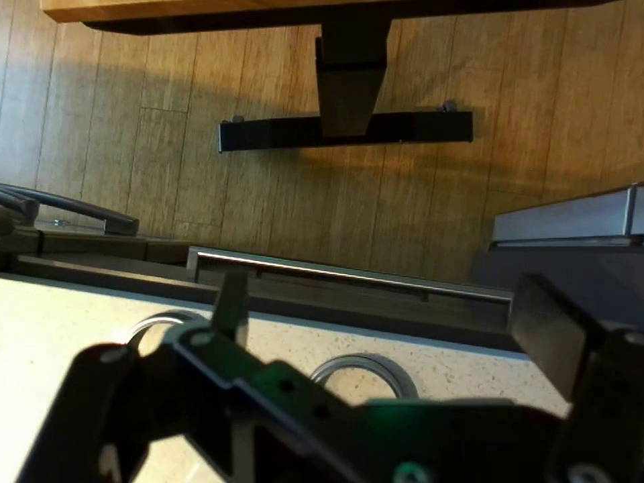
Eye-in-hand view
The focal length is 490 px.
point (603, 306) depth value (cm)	65.0
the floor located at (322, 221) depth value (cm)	131.9
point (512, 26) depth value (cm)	130.4
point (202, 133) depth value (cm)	133.1
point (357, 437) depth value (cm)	7.7
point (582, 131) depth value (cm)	130.2
